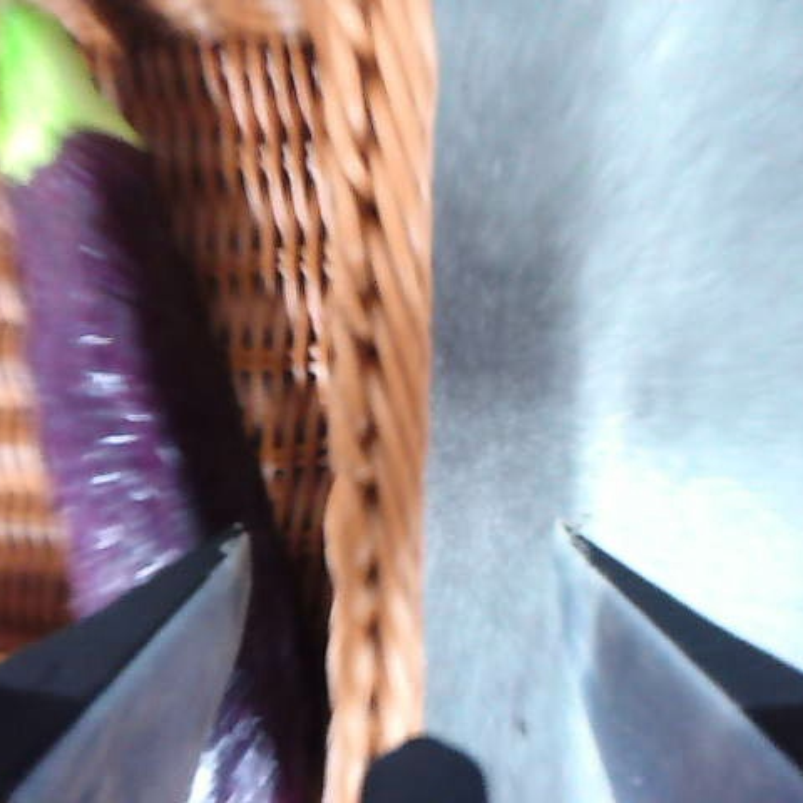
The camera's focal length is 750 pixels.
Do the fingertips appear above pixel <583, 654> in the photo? yes
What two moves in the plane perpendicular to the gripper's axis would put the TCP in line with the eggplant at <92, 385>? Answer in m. 0.060 meters to the left and 0.023 meters up
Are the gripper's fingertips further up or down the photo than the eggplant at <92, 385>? down
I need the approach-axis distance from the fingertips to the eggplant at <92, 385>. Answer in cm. 1.8 centimeters
